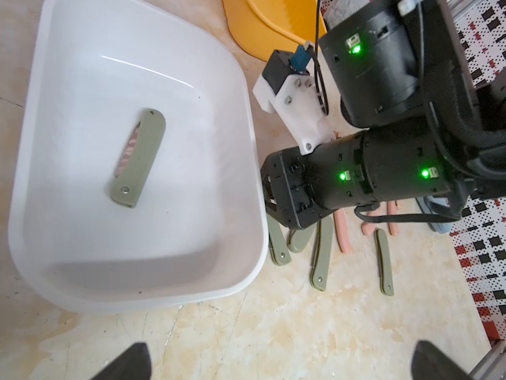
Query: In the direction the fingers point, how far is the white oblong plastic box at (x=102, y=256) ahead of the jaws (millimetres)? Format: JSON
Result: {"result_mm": 111}
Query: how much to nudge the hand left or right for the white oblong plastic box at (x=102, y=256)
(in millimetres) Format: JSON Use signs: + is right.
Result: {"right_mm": -139}
